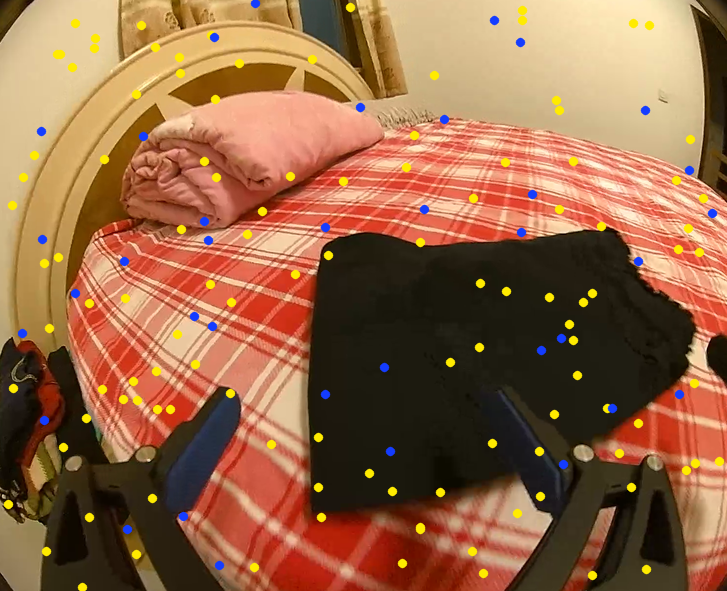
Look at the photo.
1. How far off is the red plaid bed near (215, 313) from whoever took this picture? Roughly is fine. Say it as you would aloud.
Twenty-eight centimetres.
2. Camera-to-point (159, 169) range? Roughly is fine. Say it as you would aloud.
Forty-one centimetres.
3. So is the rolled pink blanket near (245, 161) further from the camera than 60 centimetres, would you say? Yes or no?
No.
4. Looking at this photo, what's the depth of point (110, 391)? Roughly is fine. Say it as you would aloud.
Twenty-four centimetres.
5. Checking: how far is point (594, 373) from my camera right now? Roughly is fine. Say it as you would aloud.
Fourteen centimetres.
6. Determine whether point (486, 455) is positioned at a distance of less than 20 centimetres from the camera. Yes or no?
Yes.
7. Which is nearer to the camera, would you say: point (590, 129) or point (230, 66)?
Point (230, 66).
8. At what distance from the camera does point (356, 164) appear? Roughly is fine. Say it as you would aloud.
Sixty centimetres.
